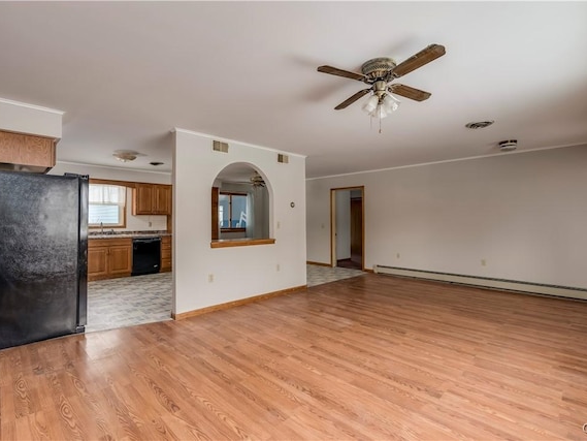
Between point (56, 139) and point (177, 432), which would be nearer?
point (177, 432)

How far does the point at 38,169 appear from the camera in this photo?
11.1 feet

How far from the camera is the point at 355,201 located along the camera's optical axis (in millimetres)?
10549

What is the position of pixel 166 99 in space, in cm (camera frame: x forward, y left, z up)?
(288, 122, 117)

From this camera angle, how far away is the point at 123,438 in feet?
5.67

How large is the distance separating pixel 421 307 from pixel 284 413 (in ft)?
9.95

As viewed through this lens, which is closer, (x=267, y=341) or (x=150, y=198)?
(x=267, y=341)

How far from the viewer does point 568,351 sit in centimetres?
280

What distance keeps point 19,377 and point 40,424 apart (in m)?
0.84

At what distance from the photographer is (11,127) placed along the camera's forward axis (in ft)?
9.54

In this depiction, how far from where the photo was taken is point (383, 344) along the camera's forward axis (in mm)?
3027

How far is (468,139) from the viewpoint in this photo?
4423 millimetres

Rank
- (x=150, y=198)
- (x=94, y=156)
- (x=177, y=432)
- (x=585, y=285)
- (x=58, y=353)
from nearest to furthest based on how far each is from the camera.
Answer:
(x=177, y=432) < (x=58, y=353) < (x=585, y=285) < (x=94, y=156) < (x=150, y=198)

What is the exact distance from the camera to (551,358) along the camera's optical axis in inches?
105

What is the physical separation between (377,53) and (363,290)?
4093mm

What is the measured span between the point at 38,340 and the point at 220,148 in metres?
3.00

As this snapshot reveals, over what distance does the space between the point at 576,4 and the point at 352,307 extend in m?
3.70

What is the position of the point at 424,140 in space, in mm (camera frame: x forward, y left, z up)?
(4452, -1966, 1189)

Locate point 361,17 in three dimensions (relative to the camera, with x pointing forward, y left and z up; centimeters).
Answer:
(171, -39, 117)

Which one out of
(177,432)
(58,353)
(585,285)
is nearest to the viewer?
(177,432)

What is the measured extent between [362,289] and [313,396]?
3.44 meters

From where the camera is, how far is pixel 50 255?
3126 mm

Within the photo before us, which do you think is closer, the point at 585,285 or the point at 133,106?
the point at 133,106
